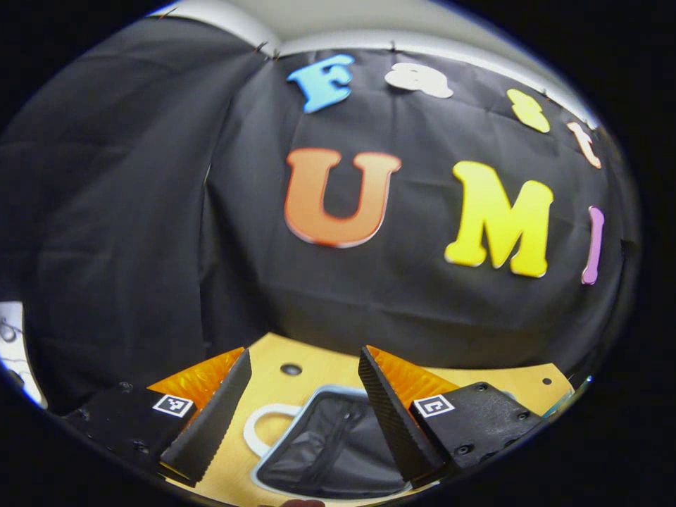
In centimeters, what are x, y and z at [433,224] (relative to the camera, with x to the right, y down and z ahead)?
(22.7, -7.6, 49.2)

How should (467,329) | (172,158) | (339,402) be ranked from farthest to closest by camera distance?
(467,329) → (172,158) → (339,402)

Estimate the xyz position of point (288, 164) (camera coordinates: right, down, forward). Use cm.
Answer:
(-12.9, -27.7, 55.3)

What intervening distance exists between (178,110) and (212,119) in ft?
0.373

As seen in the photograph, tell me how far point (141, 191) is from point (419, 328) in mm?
750

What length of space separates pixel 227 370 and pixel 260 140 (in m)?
0.625

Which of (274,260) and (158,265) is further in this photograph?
(274,260)

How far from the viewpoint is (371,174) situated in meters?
0.521

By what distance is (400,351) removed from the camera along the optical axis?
52.8 centimetres

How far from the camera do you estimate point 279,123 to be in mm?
539

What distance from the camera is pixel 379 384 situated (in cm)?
9.4

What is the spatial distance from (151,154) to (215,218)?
0.873ft

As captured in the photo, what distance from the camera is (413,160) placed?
0.499 m

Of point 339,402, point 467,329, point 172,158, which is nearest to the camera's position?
point 339,402

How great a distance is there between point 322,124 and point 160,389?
694 millimetres

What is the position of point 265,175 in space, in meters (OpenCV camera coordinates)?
(-0.186, -0.236, 0.535)

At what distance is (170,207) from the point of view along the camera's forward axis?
1.302 ft

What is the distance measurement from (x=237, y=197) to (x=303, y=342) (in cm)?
47.9

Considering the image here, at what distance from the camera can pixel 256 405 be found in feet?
1.025

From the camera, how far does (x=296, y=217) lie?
548 mm

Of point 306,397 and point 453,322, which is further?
point 453,322

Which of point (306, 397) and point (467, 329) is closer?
point (306, 397)

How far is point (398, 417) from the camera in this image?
0.209 ft
